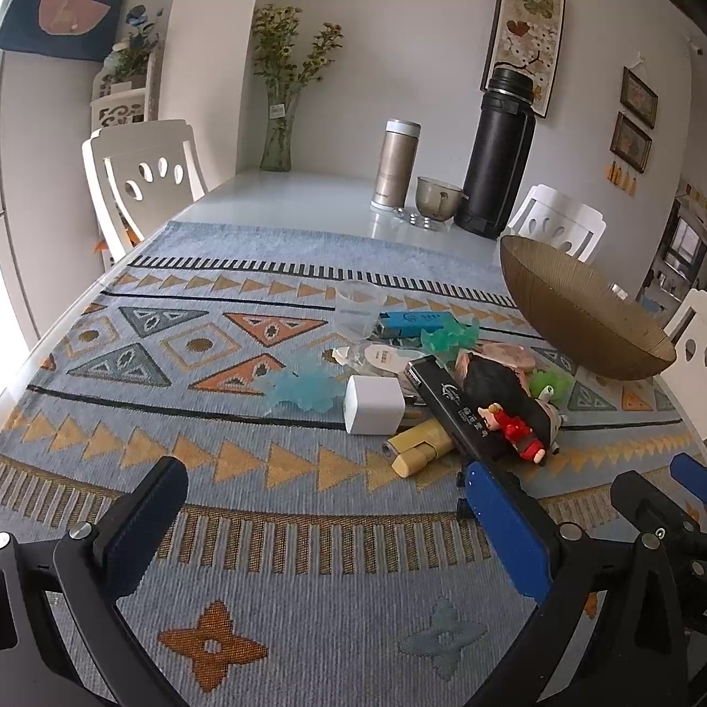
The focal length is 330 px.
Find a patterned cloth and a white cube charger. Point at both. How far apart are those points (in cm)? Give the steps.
Patterned cloth: pixel (310, 575), depth ≈ 12.4 cm
White cube charger: pixel (374, 406), depth ≈ 17.5 cm
Difference across the image ≈ 7.7 cm
Depth difference = 17.5 - 12.4 = 5.1 cm
Distance = √(difference across the image² + depth difference²) = √(7.7² + 5.1²) = 9.2 cm
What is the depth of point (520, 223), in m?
0.867
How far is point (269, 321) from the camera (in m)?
0.263
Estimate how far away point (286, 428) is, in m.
0.186
